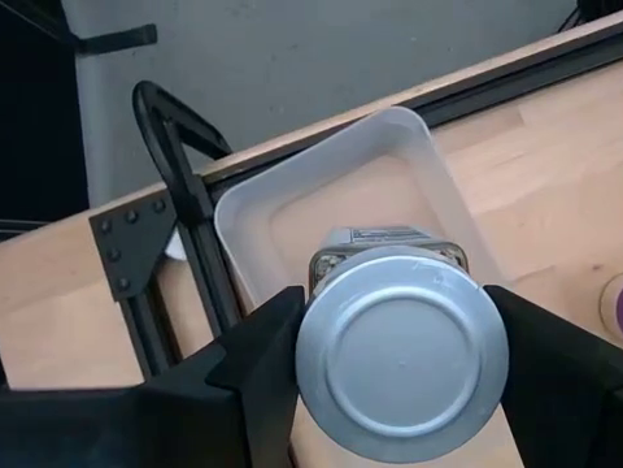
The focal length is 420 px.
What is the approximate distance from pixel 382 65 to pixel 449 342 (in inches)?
44.82

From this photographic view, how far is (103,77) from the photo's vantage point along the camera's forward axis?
1.26 m

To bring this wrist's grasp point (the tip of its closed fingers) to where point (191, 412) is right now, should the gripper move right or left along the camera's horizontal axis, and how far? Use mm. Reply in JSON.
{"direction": "left", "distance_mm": 35}

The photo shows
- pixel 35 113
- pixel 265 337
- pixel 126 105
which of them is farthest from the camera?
pixel 126 105

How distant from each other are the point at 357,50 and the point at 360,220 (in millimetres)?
970

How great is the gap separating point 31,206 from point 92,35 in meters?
0.56

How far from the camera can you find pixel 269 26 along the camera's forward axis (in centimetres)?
117.2

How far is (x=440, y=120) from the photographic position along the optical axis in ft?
0.86

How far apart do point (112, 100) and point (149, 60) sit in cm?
15.6

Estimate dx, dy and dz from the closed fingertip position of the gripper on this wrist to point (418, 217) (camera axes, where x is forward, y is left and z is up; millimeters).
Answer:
(169, -51, 31)

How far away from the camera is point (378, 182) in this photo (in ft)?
0.93

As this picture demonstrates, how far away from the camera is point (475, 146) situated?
10.66 inches

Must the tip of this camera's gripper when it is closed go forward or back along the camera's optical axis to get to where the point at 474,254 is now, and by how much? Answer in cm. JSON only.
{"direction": "forward", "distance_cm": 16.2}

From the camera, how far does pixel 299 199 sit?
0.950 feet

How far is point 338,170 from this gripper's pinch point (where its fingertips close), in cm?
18.5

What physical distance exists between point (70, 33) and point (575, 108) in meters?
1.38

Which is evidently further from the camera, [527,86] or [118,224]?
[118,224]

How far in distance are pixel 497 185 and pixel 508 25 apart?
100.9 cm

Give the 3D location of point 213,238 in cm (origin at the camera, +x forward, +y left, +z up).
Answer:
(28.3, 6.3, -0.3)

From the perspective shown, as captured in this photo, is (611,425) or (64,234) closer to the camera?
(611,425)

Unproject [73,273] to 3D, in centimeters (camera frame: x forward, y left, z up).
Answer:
(31.9, 17.0, -2.9)

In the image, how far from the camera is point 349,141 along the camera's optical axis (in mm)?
230

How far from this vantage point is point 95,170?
1242mm

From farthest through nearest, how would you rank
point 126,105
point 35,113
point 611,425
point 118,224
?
point 126,105, point 35,113, point 118,224, point 611,425

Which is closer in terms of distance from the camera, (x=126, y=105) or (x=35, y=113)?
(x=35, y=113)

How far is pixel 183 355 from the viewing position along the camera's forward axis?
0.995 feet

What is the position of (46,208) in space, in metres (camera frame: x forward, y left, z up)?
(1.064, 0.628, 0.060)
